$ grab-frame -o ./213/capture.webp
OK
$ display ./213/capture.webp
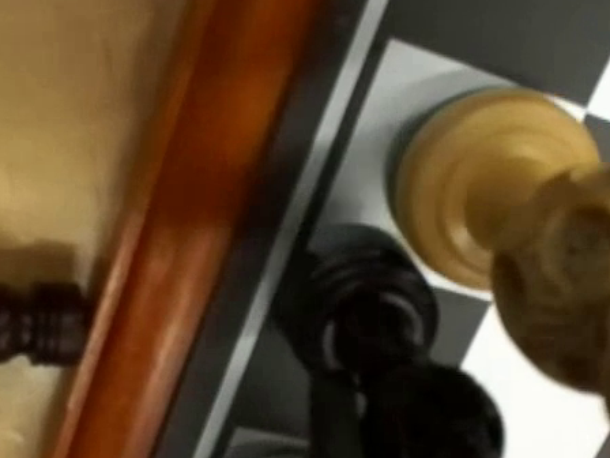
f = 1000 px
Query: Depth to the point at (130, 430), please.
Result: About 7.6 inches.
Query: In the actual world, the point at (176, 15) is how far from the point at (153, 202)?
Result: approx 1.3 inches
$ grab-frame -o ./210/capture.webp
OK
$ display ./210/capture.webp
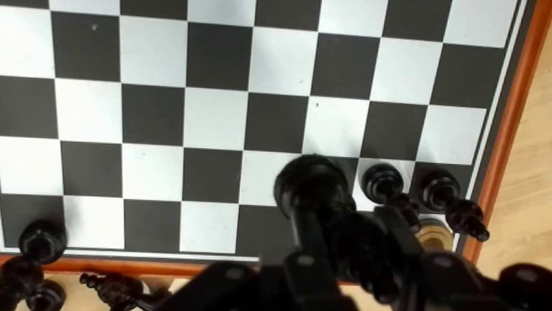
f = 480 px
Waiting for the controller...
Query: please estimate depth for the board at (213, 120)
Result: It's roughly 12.3 inches from the lens.
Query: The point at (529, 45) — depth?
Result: Estimated at 12.5 inches.
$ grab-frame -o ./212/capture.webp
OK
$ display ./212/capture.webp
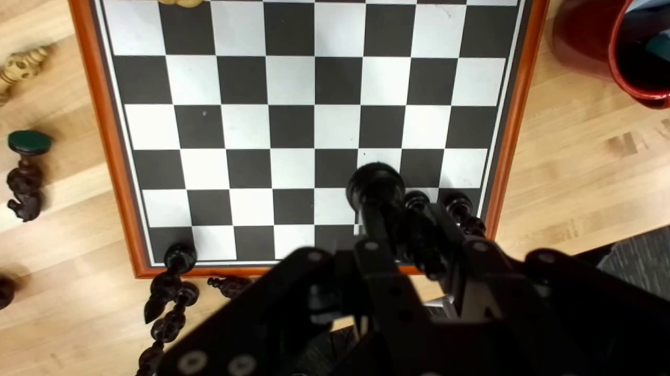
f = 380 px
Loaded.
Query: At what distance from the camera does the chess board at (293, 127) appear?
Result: Depth: 13.2 inches.
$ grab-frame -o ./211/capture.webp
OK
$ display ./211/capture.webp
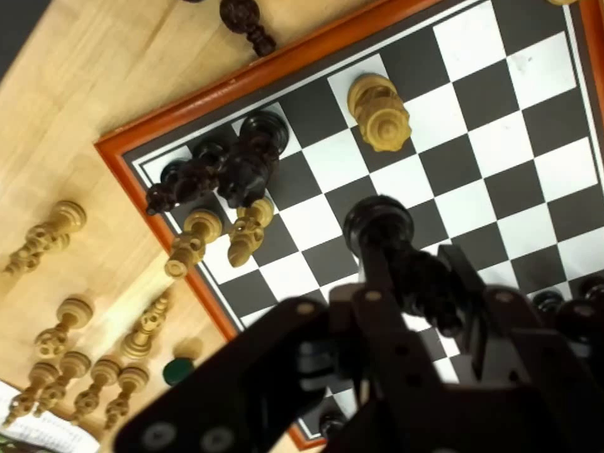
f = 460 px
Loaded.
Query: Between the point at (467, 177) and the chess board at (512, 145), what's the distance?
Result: 1.6 inches or so.
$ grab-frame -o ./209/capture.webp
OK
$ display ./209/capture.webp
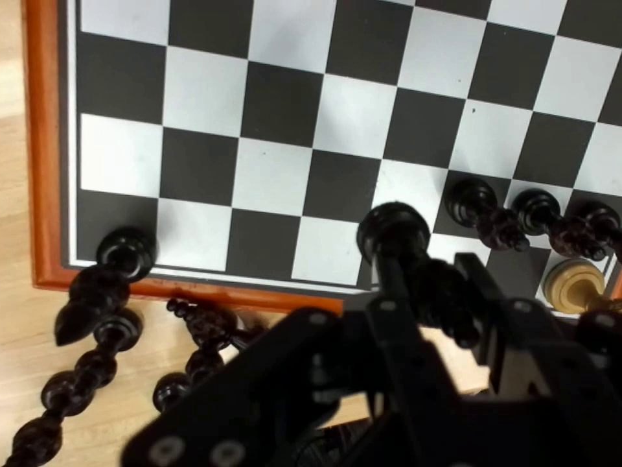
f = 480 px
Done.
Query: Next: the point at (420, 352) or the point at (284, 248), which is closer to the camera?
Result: Closer: the point at (420, 352)
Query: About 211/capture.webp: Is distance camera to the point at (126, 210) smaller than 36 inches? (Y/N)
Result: Y.
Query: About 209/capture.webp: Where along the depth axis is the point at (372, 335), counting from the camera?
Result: 4.5 inches.
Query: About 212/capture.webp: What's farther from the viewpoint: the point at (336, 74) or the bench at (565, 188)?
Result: The bench at (565, 188) sits farther back.
